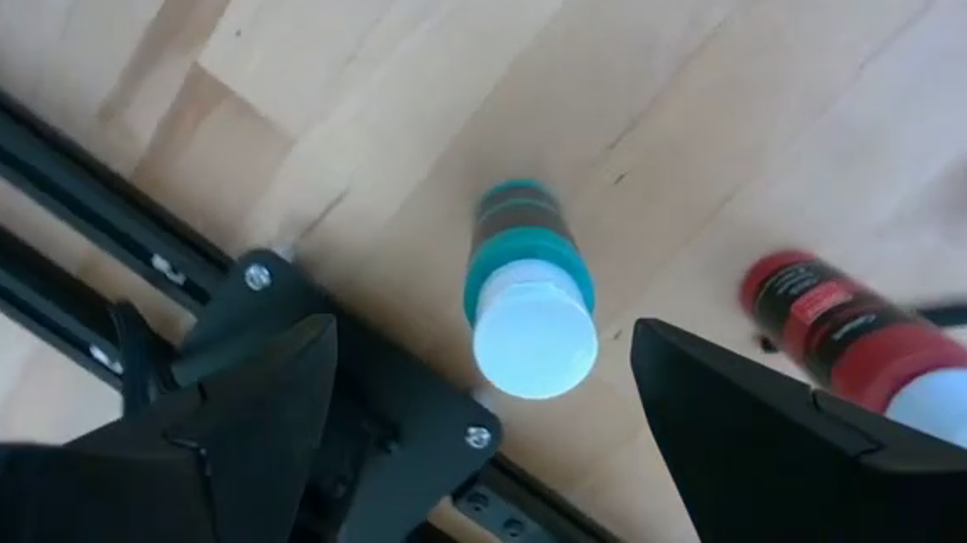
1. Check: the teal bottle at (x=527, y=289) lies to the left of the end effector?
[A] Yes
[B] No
B
